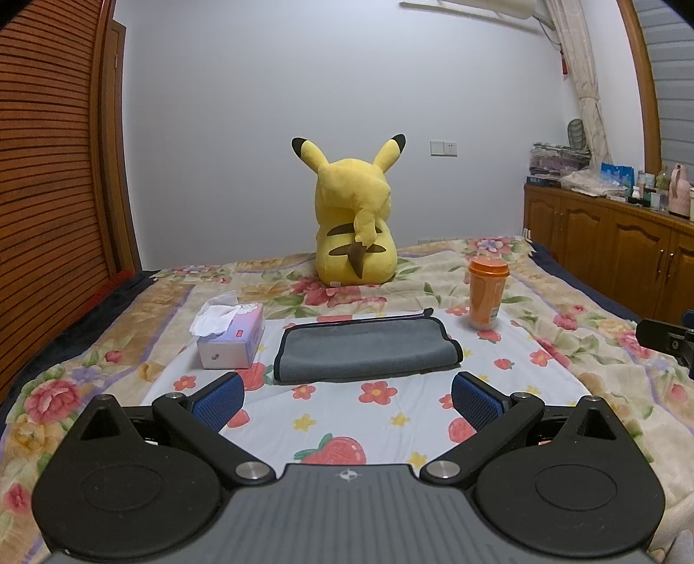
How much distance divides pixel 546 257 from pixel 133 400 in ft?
4.28

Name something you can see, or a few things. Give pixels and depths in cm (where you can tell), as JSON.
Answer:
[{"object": "orange cup", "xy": [486, 293], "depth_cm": 58.0}, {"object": "wooden cabinet", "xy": [607, 251], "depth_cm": 119.2}, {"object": "tissue box", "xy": [232, 336], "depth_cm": 50.9}, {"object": "slatted wardrobe", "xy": [48, 173]}, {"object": "white flowered cloth", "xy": [347, 416], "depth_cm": 41.5}, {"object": "yellow plush toy", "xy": [353, 225], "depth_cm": 87.1}]

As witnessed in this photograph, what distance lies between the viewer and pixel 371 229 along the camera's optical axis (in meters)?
0.84

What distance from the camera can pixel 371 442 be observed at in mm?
367

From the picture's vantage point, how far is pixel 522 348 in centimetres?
53.7

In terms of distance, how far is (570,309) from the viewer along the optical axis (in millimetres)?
701

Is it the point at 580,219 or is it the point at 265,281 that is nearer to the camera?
the point at 265,281

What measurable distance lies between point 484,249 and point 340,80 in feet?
4.19

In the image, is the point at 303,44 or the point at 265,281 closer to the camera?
the point at 265,281

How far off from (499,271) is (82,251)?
1071mm

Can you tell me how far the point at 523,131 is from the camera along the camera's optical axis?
5.569ft

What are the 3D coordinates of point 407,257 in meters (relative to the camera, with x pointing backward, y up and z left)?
(-1.112, 0.152, -0.193)

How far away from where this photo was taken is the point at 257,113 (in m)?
1.57

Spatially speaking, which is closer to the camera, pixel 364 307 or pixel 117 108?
pixel 364 307

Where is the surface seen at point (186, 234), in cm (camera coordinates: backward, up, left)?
(-180.1, 41.8, 103.1)

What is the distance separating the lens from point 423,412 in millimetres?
413

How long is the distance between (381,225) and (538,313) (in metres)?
0.50

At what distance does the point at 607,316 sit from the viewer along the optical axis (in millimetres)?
639
